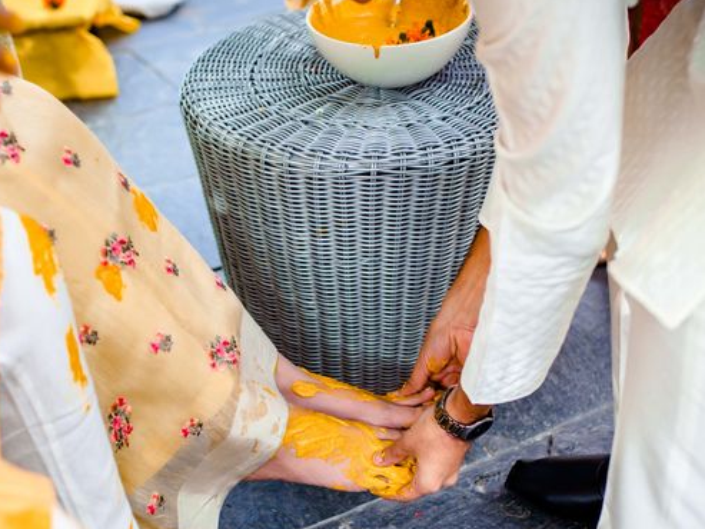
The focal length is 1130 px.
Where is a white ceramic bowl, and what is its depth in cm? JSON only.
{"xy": [389, 55], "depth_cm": 138.4}
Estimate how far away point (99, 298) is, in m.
1.13
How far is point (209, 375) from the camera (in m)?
1.22
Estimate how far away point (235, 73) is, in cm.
148.7
